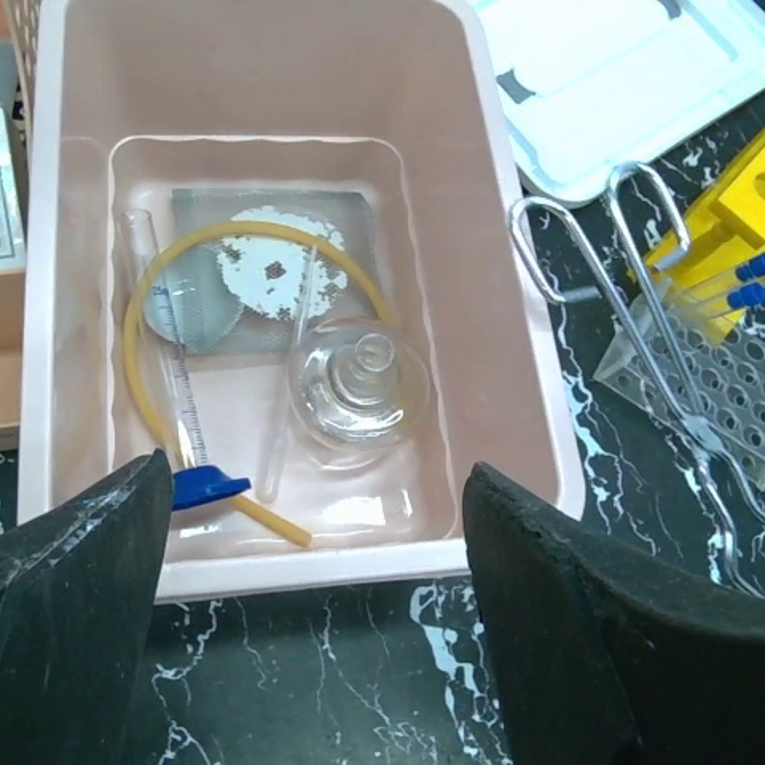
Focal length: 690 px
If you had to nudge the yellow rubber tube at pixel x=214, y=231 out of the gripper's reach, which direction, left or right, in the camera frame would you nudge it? Left.
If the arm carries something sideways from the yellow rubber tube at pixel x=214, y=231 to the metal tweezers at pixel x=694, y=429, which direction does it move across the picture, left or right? Right.
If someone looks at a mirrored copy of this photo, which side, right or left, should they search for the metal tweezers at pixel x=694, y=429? Left.
